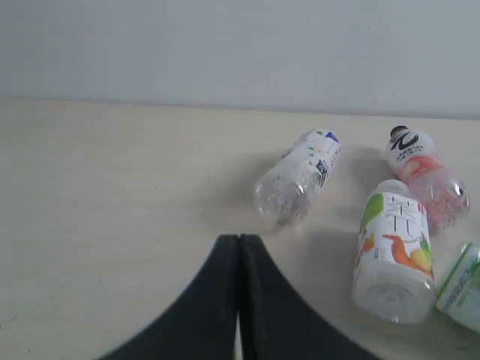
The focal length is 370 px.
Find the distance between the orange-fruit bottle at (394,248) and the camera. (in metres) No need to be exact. Approximately 0.32 m
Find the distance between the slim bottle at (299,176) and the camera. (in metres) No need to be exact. Approximately 0.41 m
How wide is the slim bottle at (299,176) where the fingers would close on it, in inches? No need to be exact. Approximately 2 in
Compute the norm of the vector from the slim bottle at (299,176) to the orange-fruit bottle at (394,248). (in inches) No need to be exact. Approximately 5 in
